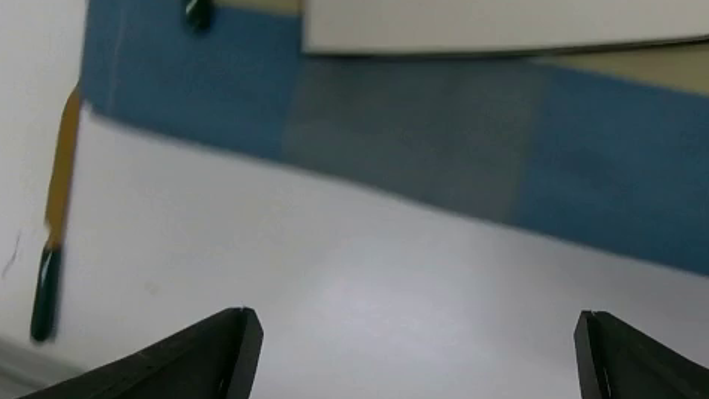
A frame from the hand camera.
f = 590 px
[request] Fingertips: closer than 6.6 inches to the knife @ column 58, row 192?
[reply] No.
